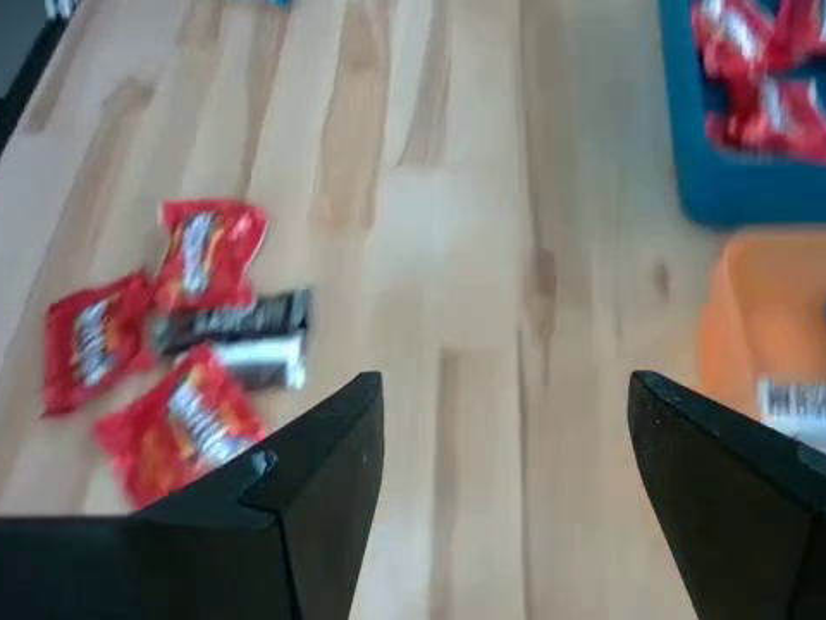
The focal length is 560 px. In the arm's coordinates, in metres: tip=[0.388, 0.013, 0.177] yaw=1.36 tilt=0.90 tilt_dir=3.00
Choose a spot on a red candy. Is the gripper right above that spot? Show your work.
Red candy: at (95, 350)
Going straight down, the gripper lands at: (522, 540)
Error right in the image ≈ -0.226 m
Error up in the image ≈ 0.093 m
Image right, in the arm's axes = (cos(yaw), sin(yaw)) = (cos(1.36), sin(1.36)) = (0.209, 0.978)
Image up, in the arm's axes = (-sin(yaw), cos(yaw)) = (-0.978, 0.209)
Move = error right * image right + error up * image up = -0.226 * (0.209, 0.978) + 0.093 * (-0.978, 0.209) = (-0.138, -0.202) m
Target = tip + move = (0.388, 0.013) + (-0.138, -0.202) = (0.250, -0.189) m
Distance to move = sqrt((-0.138)^2 + (-0.202)^2) = 0.245 m
Lined up (within 0.02 m)? 0.245 >= 0.02, so no
